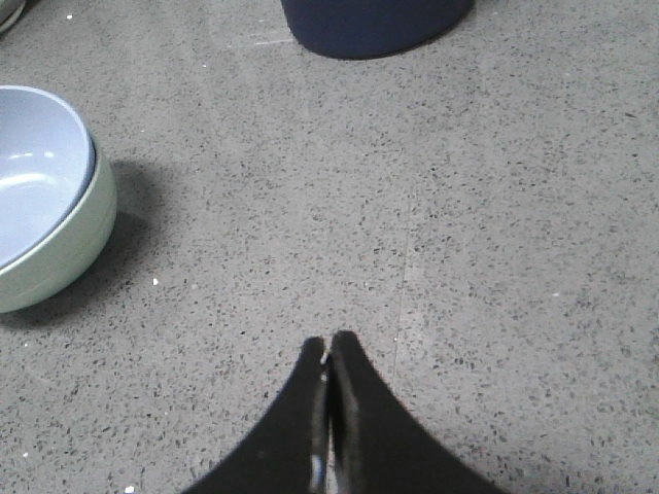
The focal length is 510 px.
Tell me how far into the scene the green bowl at 63,250 sits, measured from the camera. Report lengths in inches. 11
Estimate how far point 569,290 lies from the blue bowl at 32,170 in the physical scene. Report lengths in inches. 13
What's the camera's distance to the blue bowl at 32,170 in inches? 14
Work out which of point 63,142 and point 486,217 is closer to the camera. point 486,217
Depth reading at point 652,277 in inches? 9
I need the actual distance from point 546,64 to the green bowl at 63,250, not the on-screen one. Report lengths in inches. 13
